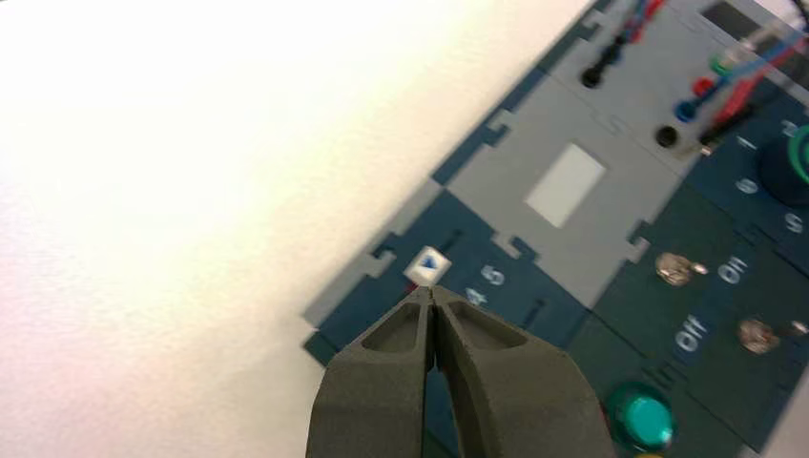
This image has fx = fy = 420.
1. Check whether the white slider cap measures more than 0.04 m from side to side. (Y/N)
N
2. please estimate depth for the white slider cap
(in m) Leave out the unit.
0.20
